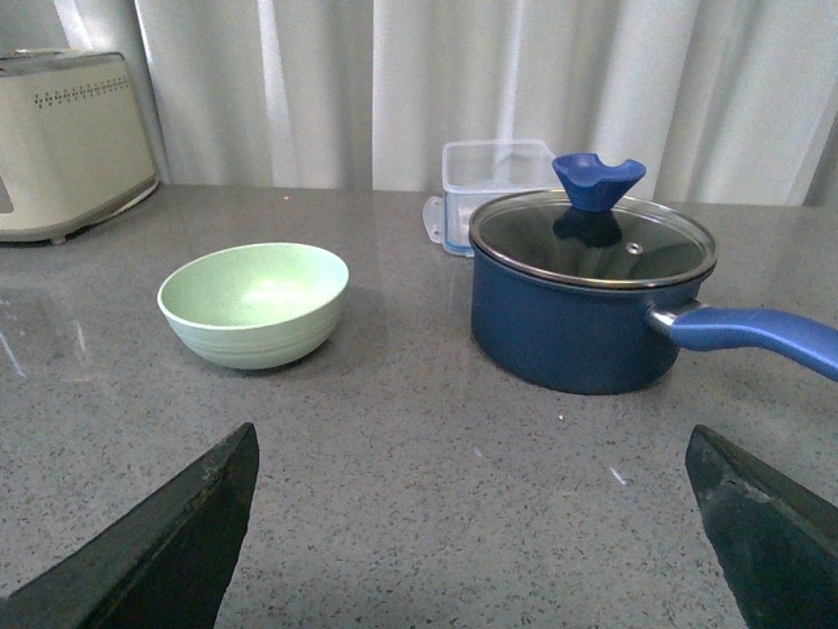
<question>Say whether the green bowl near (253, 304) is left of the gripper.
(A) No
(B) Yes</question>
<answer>B</answer>
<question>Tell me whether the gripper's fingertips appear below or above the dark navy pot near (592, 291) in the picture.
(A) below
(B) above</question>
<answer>A</answer>
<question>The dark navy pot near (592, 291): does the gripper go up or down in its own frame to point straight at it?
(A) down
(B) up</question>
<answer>A</answer>
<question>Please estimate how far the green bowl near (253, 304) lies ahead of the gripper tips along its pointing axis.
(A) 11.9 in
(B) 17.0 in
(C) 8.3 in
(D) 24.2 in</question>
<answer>A</answer>
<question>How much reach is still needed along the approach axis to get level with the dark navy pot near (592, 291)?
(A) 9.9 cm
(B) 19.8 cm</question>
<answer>B</answer>
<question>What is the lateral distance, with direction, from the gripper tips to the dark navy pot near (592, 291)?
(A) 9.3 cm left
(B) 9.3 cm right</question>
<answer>B</answer>
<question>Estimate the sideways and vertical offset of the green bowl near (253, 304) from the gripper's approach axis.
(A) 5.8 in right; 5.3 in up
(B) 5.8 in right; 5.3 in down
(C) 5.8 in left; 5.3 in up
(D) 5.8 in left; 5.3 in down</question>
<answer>D</answer>
